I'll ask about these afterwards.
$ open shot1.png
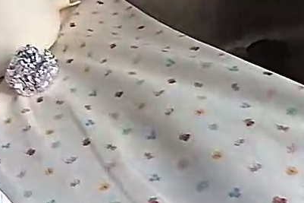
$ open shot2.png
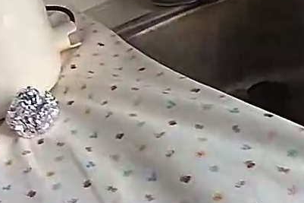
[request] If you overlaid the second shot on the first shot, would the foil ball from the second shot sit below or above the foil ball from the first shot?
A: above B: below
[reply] B
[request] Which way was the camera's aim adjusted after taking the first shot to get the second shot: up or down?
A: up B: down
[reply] A
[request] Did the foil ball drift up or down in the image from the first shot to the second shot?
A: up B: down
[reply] B
